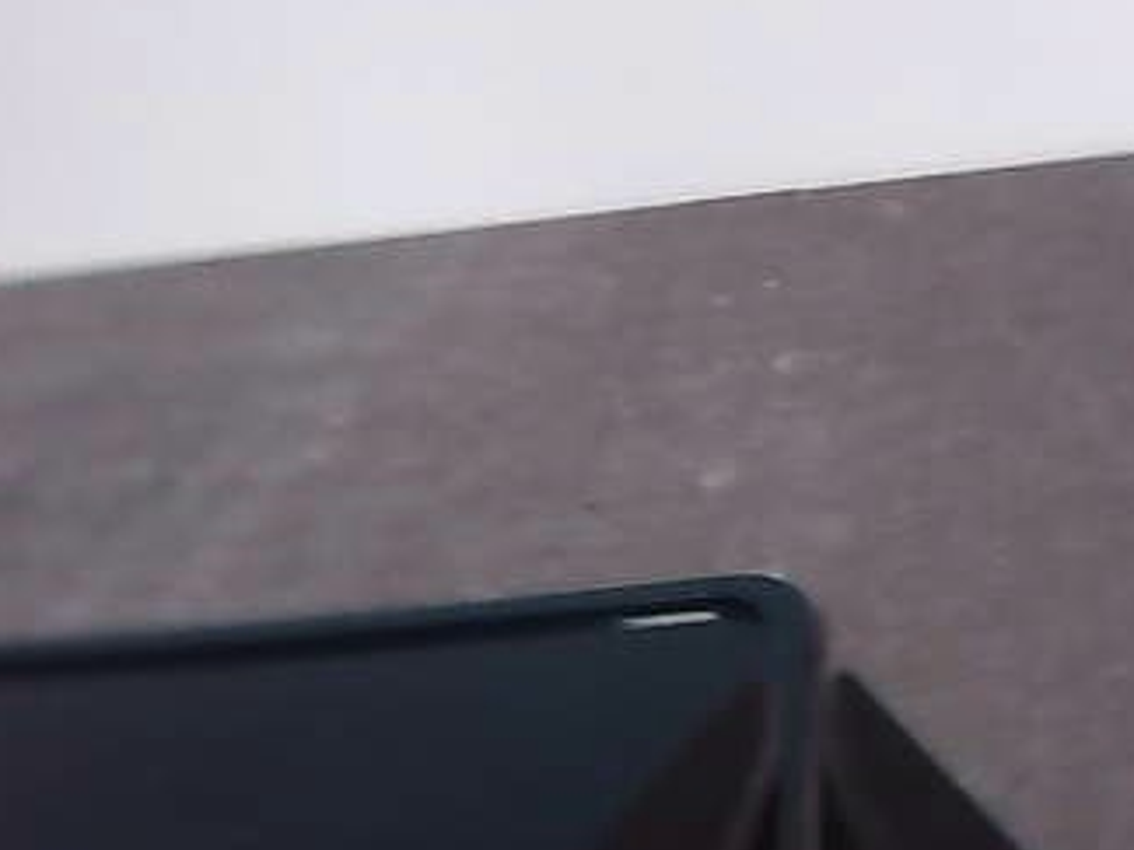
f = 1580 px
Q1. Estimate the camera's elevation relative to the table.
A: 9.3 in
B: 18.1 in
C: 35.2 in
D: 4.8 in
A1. A

